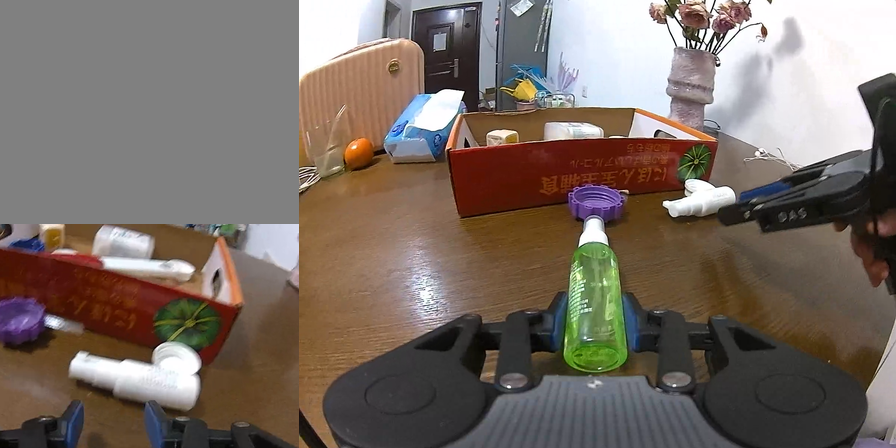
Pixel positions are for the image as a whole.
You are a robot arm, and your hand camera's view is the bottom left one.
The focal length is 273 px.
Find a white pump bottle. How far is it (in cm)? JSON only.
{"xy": [143, 382], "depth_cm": 19.3}
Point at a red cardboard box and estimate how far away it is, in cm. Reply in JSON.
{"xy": [77, 298], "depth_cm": 24.4}
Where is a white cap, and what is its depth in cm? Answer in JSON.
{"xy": [176, 356], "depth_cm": 23.3}
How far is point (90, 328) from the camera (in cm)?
26.2
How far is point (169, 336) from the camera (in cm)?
24.3
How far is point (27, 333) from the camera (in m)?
0.228
